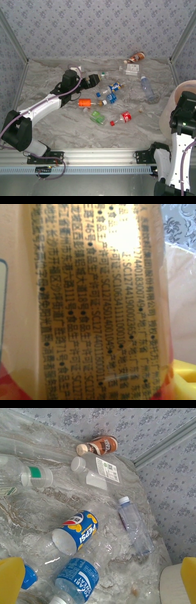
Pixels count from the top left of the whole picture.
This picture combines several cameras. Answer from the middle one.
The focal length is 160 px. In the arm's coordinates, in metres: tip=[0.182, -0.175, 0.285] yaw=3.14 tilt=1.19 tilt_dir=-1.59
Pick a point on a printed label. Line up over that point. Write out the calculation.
Printed label: at (94, 306)
Spot straight below the gripper: (92, 362)
Gap right in the image ≈ -0.001 m
Gap up in the image ≈ -0.001 m
Image right, in the arm's axes = (cos(yaw), sin(yaw)) = (cos(3.14), sin(3.14)) = (-1.000, 0.002)
Image up, in the arm's axes = (-sin(yaw), cos(yaw)) = (-0.002, -1.000)
Move = gap right × image right + gap up × image up = -0.001 × (-1.000, 0.002) + (-0.001) × (-0.002, -1.000) = (0.001, 0.001) m
Target = tip + move = (0.182, -0.175) + (0.001, 0.001) = (0.183, -0.174) m
Length of the move = √(0.001² + 0.001²) = 0.001 m
Lined up already (within 0.02 m)? 0.001 < 0.02, so yes
